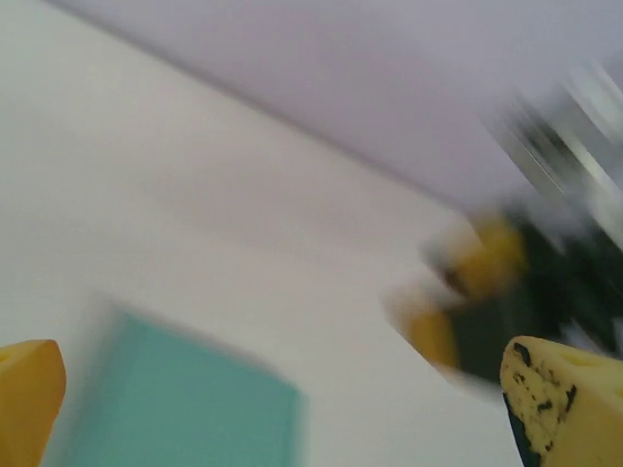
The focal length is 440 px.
Query: Along the direction of approach, how far does the paper box at 181,400 lie ahead of the tips? Use a full sentence.
Result: The gripper's remaining advance to be level with the paper box at 181,400 is 14.9 cm.
Query: Looking down from my wrist, is the paper box at 181,400 off to my left?
Result: Yes.
Query: In the wrist camera's image, what's the vertical gap between the paper box at 181,400 and the gripper's pointing direction? Use a full sentence.
Result: In the tool frame, the paper box at 181,400's up/down displacement from the approach line is 19.8 cm down.
